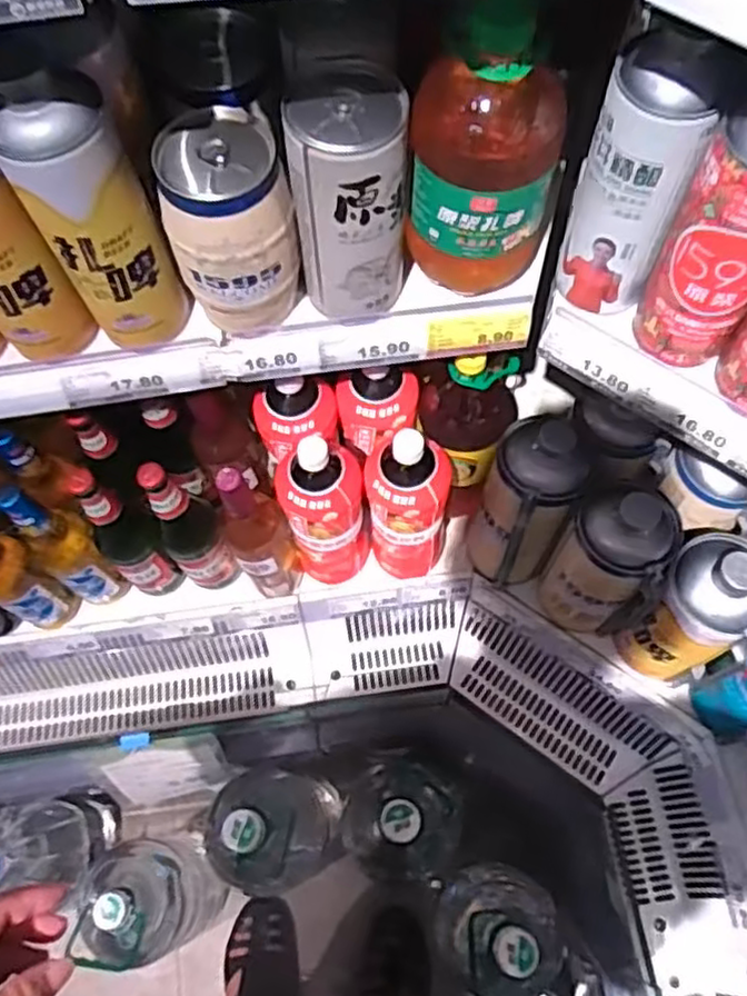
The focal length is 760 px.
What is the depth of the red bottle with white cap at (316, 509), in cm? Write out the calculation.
Edges: (314, 434), (329, 585)
Physical size ≈ 17.6 cm
Size in the image = √((329 - 314)² + (585 - 434)²) = 152 px
Distance from the camera = focal length · physical size / size in the image = 760 · 17.6 / 152 = 88.0 cm
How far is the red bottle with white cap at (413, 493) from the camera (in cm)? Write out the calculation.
Edges: (408, 427), (408, 579)
Physical size ≈ 17.5 cm
Size in the image = 579 - 427 = 152 px
Distance from the camera = focal length · physical size / size in the image = 760 · 17.5 / 152 = 87.5 cm
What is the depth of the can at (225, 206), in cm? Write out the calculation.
Edges: (205, 108), (253, 334)
Physical size ≈ 18.2 cm
Size in the image = √((253 - 205)² + (334 - 108)²) = 231 px
Distance from the camera = focal length · physical size / size in the image = 760 · 18.2 / 231 = 59.9 cm
